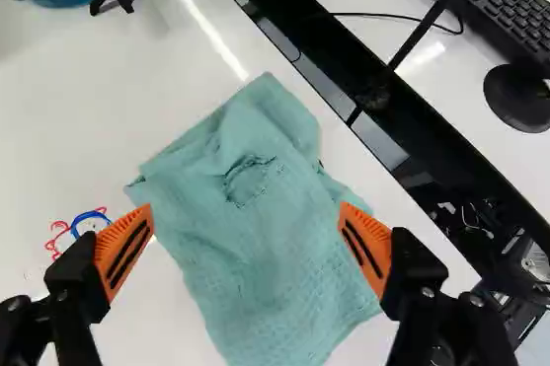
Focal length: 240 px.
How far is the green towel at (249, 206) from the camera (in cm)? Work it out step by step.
Physical size ≈ 24.6 cm
Edges: (198, 122), (335, 347)
Size in the image = √((335 - 198)² + (347 - 122)²) = 263 px
Depth = focal length · physical size / size in the image = 240 · 24.6 / 263 = 22.4 cm
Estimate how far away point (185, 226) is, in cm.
22.5
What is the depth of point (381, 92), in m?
0.286
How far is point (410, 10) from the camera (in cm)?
30.7
